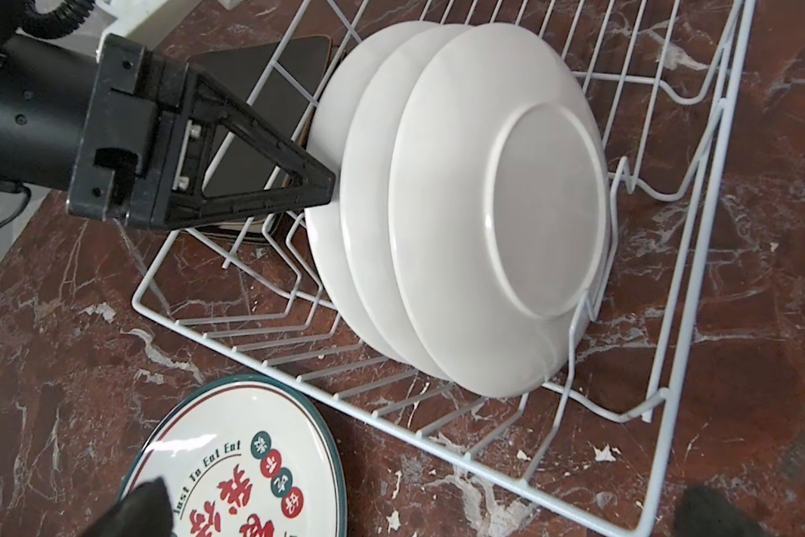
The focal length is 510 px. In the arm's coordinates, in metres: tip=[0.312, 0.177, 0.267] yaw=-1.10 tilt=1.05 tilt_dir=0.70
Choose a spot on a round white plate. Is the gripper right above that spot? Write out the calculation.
Round white plate: pixel (496, 184)
Spot straight below the gripper: (568, 530)
Error right in the picture ~ 0.004 m
Error up in the picture ~ 0.135 m
Picture right, in the arm's axes = (cos(yaw), sin(yaw)) = (cos(-1.10), sin(-1.10)) = (0.454, -0.891)
Picture up, in the arm's axes = (-sin(yaw), cos(yaw)) = (0.891, 0.454)
Move = error right * picture right + error up * picture up = 0.004 * (0.454, -0.891) + 0.135 * (0.891, 0.454) = (0.122, 0.058) m
New position = tip + move = (0.312, 0.177) + (0.122, 0.058) = (0.434, 0.235) m
Distance to move = sqrt(0.122**2 + 0.058**2) = 0.135 m
Lined up (within 0.02 m)? 0.135 >= 0.02, so no
